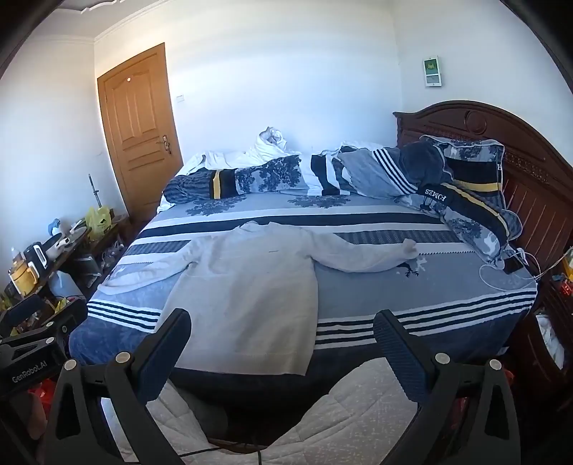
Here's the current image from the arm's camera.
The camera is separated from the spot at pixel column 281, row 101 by 1.827 meters.
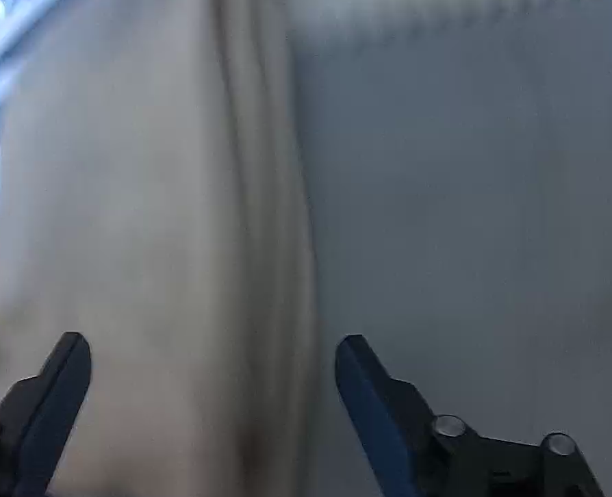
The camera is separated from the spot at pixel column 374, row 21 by 0.189 meters.
